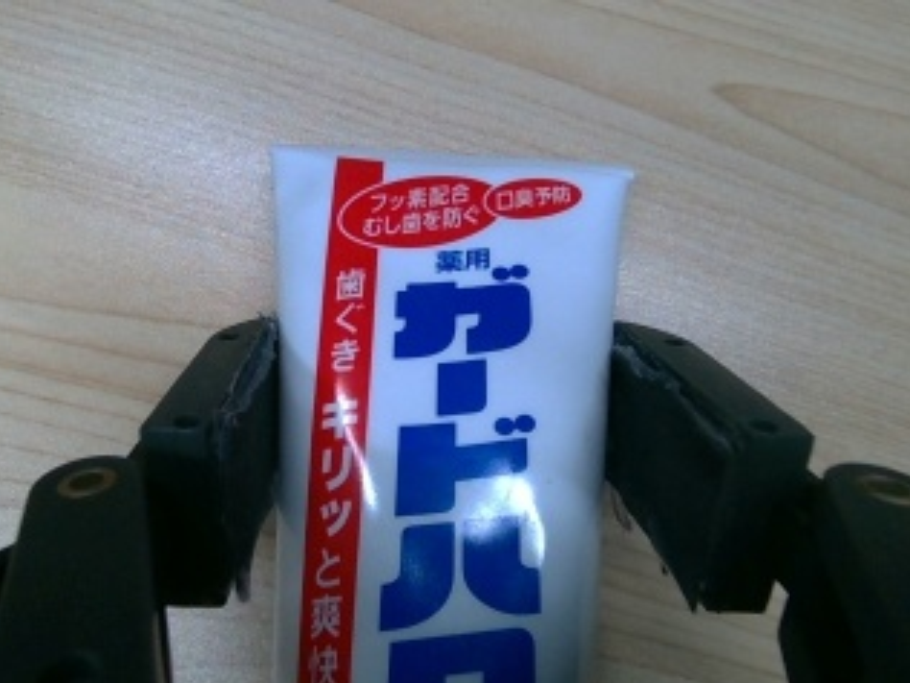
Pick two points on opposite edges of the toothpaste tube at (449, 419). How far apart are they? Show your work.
True size ≈ 4.0 cm
Endpoints: (280, 419), (603, 419)
Size in the image = 603 - 280 = 323 px
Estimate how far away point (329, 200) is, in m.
0.098
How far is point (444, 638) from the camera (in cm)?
7.7
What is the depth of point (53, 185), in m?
0.113
